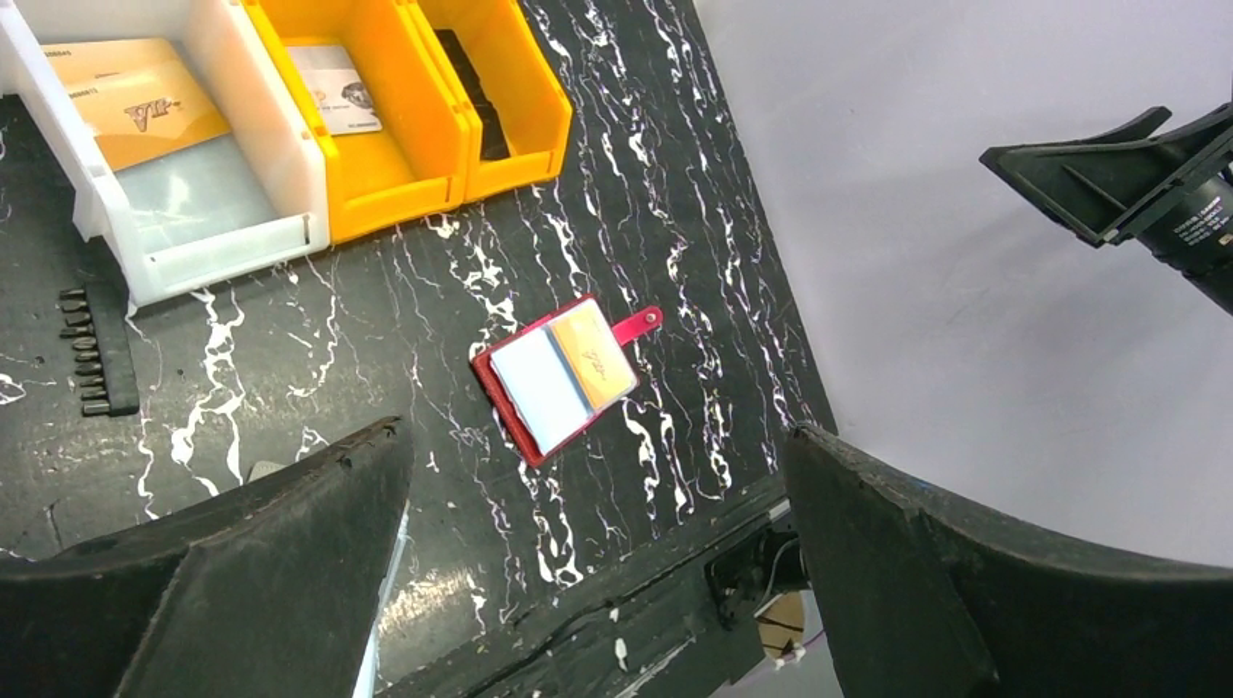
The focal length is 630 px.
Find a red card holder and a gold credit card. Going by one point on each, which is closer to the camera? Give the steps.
Red card holder: at (644, 320), depth ≈ 65.9 cm
Gold credit card: at (583, 335), depth ≈ 57.8 cm
Compare the depths: 57.8 < 65.9
Closer to the camera: gold credit card
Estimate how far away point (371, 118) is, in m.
0.50
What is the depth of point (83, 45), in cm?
37.6
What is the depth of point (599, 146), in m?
0.69
